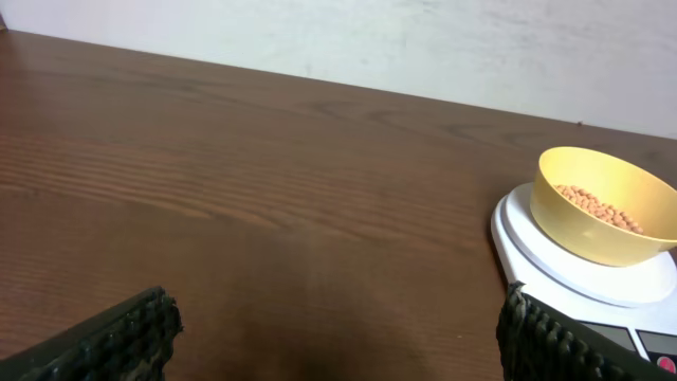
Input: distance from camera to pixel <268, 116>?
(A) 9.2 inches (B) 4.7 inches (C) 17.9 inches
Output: C
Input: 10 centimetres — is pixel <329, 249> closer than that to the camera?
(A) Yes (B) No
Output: B
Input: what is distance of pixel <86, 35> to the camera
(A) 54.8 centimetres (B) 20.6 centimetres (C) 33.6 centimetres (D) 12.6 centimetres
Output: A
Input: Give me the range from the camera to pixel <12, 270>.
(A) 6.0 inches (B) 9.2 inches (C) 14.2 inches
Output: B
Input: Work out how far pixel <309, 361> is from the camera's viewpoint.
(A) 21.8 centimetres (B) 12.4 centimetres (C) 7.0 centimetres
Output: A
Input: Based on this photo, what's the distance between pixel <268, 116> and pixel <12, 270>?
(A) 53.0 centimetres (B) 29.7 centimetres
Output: B
